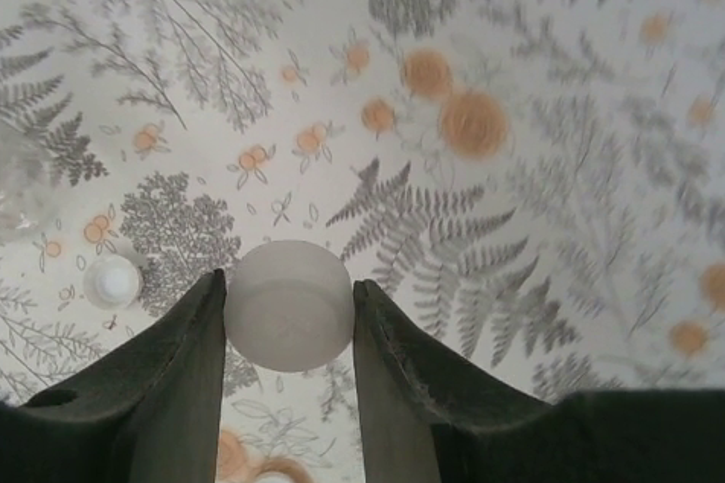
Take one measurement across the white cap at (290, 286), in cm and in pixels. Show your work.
True span ≈ 3.1 cm
Edge pixels: (285, 370), (294, 241)
Apparent span = √((294 − 285)² + (370 − 241)²) = 129 px
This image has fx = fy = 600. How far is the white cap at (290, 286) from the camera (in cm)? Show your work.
Depth = focal length × true span ÷ apparent span = 600 × 3.1 ÷ 129 = 14.4 cm
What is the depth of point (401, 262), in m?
0.344
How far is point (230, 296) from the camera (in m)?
0.144
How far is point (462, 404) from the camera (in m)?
0.072
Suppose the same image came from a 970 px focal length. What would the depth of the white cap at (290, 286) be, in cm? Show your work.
Depth = focal length × true span ÷ apparent span = 970 × 3.1 ÷ 129 = 23.3 cm
